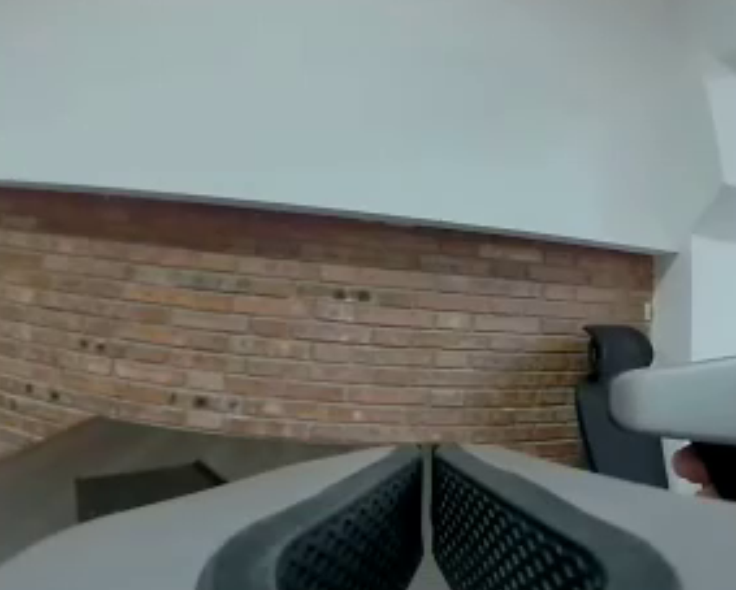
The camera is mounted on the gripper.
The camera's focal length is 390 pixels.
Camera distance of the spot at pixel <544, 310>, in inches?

That's 47.9in.

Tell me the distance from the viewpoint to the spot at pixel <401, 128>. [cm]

The depth is 105.5cm.

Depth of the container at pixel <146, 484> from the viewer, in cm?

Roughly 63.5cm.

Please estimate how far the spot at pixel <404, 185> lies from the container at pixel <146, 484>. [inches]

About 35.8in apart.

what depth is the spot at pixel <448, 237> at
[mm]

About 1200mm.

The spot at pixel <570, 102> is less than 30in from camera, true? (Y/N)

N

